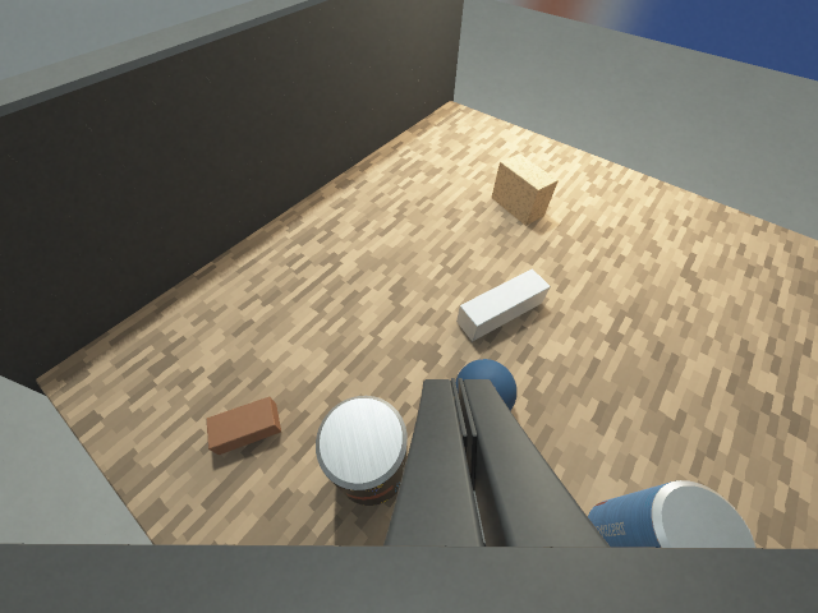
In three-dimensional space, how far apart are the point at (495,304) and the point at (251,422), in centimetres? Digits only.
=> 30.9
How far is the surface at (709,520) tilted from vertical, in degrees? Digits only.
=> 90
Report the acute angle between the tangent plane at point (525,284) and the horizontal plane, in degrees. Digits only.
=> 0
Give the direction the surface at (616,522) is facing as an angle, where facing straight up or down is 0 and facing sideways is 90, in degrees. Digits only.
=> 90
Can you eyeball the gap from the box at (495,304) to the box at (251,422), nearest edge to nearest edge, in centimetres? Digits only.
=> 24.4
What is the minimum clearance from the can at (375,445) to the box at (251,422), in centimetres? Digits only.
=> 7.0
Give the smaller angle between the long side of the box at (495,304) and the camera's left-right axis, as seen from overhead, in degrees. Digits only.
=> 31
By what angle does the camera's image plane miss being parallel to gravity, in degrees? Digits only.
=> 55
